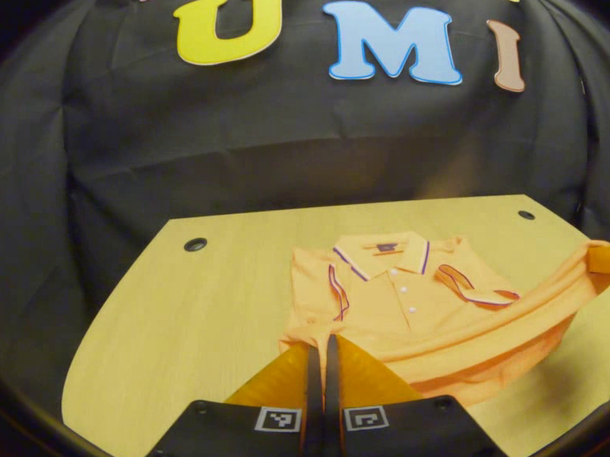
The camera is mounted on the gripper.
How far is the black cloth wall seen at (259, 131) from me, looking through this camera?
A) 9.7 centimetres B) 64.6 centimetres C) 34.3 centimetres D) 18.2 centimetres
B

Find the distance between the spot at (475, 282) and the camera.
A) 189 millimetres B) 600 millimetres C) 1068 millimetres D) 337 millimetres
D

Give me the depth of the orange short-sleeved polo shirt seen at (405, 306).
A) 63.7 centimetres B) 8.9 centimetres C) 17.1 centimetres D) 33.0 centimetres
D

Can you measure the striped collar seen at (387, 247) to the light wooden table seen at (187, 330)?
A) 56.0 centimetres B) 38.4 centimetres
B

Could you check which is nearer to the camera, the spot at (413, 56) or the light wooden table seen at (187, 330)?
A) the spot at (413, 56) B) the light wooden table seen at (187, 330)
B

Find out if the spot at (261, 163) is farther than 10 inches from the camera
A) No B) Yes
B

